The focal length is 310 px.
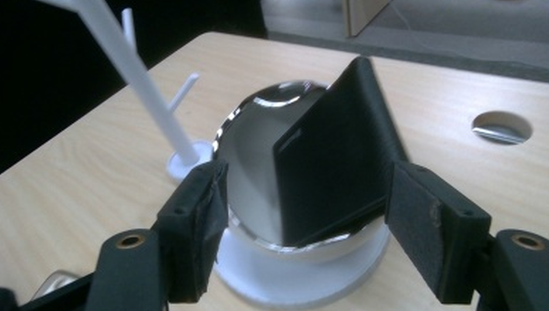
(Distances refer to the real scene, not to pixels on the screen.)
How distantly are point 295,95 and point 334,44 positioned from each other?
169.9cm

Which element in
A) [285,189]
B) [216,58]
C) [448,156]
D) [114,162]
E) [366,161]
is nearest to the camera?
[366,161]

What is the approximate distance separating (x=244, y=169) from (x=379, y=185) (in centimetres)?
10.4

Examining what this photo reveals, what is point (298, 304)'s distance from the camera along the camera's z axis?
0.23m

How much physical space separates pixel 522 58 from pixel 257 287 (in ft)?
5.33

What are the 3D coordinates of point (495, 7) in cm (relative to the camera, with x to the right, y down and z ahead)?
(118.6, -79.1, 163.5)

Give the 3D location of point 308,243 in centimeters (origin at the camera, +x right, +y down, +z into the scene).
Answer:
(2.1, 5.5, 19.2)

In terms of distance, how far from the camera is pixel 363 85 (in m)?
0.18

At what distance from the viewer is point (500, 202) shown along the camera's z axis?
0.25 metres

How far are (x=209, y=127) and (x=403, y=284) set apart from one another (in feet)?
0.98

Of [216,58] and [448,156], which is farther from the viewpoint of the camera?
[216,58]

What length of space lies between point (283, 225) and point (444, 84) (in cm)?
28.5

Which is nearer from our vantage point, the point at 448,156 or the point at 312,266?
the point at 312,266

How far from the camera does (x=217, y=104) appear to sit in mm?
451

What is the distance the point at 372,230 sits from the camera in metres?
0.19

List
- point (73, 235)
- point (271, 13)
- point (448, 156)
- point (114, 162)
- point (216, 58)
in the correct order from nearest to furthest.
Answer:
point (448, 156) < point (73, 235) < point (114, 162) < point (216, 58) < point (271, 13)

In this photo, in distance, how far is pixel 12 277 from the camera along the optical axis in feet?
1.06

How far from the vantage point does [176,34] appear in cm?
121.4

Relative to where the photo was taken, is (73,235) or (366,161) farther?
(73,235)

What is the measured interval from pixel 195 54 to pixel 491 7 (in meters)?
1.80

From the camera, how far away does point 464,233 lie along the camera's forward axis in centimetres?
6.6

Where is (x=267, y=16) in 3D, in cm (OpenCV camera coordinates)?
(-5.1, -101.0, 225.1)

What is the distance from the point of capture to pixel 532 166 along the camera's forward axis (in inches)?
10.54
